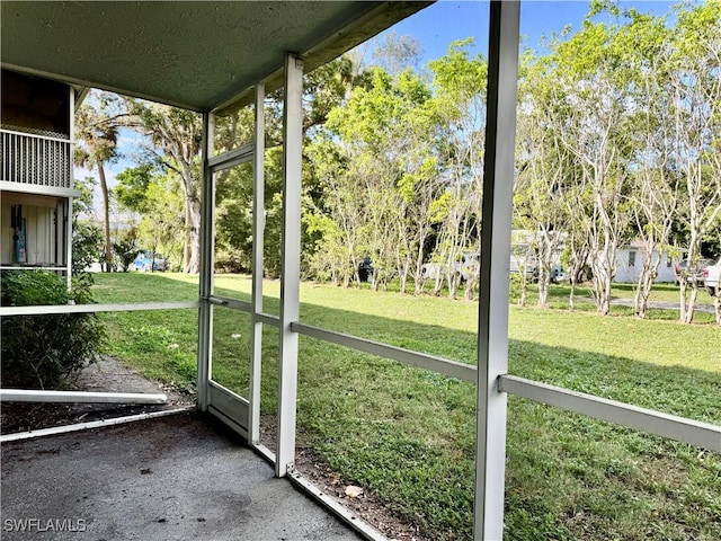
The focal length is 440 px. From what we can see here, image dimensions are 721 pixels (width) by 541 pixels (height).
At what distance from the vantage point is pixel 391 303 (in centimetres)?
316

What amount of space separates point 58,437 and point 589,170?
12.3 ft

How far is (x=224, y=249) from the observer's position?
12.1 ft

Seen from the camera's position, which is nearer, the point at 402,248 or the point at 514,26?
the point at 514,26

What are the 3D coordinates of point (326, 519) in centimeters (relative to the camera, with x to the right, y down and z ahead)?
(-18, 127, 225)

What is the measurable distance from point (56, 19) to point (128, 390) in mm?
2918

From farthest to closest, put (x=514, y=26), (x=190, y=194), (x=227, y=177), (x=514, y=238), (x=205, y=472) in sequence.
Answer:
(x=190, y=194) → (x=227, y=177) → (x=205, y=472) → (x=514, y=238) → (x=514, y=26)

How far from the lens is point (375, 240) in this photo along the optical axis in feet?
10.4

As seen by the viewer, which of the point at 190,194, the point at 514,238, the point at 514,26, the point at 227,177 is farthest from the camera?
the point at 190,194

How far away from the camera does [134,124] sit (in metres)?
4.36

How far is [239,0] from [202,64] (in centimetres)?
89

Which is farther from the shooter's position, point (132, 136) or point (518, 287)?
point (132, 136)

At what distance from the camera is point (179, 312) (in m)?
4.30

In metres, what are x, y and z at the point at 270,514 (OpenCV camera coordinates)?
(-0.46, 1.26, 2.27)

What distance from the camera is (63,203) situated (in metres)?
3.82

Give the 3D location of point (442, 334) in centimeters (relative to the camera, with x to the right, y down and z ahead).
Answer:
(53, 41, 286)

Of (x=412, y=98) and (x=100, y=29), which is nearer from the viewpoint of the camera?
(x=100, y=29)

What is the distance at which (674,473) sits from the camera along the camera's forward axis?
1.62 metres

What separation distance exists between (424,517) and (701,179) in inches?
79.1

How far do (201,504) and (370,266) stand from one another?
5.90 ft

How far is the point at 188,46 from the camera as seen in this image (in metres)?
2.46

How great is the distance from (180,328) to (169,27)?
2.96 m

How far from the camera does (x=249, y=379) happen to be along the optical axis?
127 inches
